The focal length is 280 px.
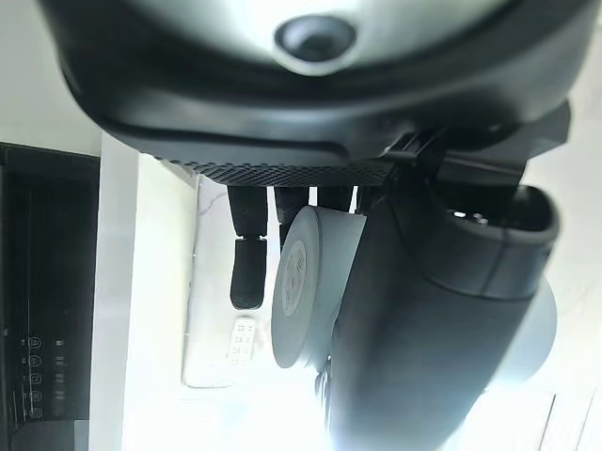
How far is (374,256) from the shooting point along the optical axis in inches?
2.77

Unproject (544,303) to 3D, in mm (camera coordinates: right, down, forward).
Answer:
(77, 22, 96)

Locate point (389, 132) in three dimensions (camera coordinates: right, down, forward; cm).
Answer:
(1.6, -2.2, 6.0)

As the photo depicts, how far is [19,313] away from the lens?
0.355 meters

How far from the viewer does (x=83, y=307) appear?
0.374 m

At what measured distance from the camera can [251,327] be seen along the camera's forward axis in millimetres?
924

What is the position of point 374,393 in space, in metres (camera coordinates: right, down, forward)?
(0.015, 0.040, 0.073)

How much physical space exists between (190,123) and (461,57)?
2.04 inches

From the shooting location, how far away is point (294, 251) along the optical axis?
116 millimetres

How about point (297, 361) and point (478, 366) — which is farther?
point (297, 361)

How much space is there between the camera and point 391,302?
0.215 ft

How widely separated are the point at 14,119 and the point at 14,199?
93 millimetres

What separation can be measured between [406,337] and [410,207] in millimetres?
30

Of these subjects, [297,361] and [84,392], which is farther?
[84,392]

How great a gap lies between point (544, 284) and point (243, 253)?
129 millimetres

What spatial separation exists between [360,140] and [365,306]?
4.0 cm

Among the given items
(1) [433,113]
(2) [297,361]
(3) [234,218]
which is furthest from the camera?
(3) [234,218]

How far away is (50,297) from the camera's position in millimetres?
363

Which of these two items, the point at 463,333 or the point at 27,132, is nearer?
the point at 463,333

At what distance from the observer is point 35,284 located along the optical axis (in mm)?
356

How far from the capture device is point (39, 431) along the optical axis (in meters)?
0.382

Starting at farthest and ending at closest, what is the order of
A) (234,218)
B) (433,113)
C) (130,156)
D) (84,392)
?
(84,392)
(130,156)
(234,218)
(433,113)

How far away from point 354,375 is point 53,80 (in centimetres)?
46.4
